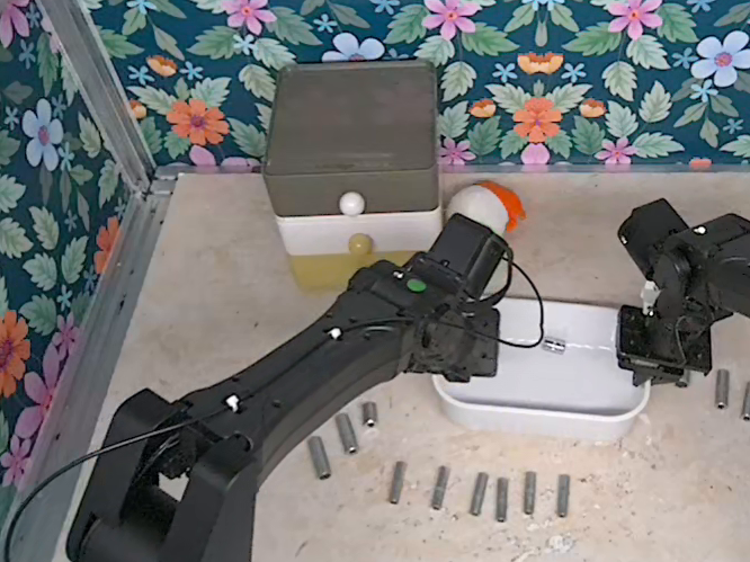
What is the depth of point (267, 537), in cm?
88.8
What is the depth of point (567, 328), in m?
1.017
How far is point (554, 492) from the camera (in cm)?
91.4
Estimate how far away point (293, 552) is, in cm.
87.8
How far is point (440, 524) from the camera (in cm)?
89.6
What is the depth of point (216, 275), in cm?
111.3
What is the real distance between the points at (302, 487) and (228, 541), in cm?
46.4
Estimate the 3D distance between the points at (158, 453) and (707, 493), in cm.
62.9
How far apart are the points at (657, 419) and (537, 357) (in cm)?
16.2
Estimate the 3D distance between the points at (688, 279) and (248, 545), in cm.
43.4
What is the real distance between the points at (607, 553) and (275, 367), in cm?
49.8
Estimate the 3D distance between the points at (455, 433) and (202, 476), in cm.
52.0
